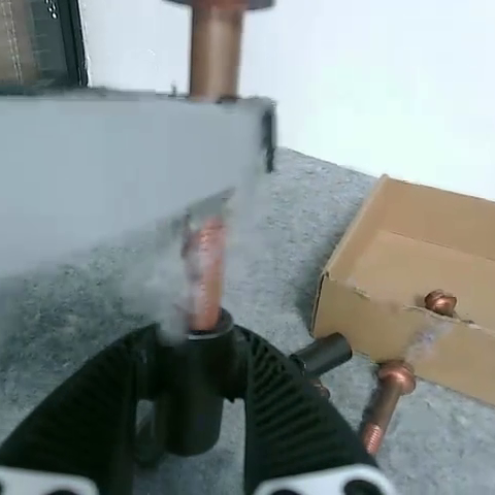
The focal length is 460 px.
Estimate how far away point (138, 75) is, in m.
0.664
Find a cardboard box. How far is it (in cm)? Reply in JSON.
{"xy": [417, 239], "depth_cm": 38.4}
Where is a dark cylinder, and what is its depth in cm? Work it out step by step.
Position in the image: (330, 351)
Edges: (314, 342), (329, 369)
Size in pixels = √((329 − 314)² + (369 − 342)²) = 31 px
Actual size ≈ 1.7 cm
Depth = focal length × actual size ÷ size in pixels = 460 × 1.7 ÷ 31 = 25.2 cm
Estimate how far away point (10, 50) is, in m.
0.653
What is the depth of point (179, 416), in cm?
11.8
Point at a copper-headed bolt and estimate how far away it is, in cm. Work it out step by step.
Position in the image: (396, 376)
Edges: (377, 451), (401, 360)
Size in pixels = √((401 − 377)² + (451 − 360)²) = 94 px
Actual size ≈ 5.2 cm
Depth = focal length × actual size ÷ size in pixels = 460 × 5.2 ÷ 94 = 25.4 cm
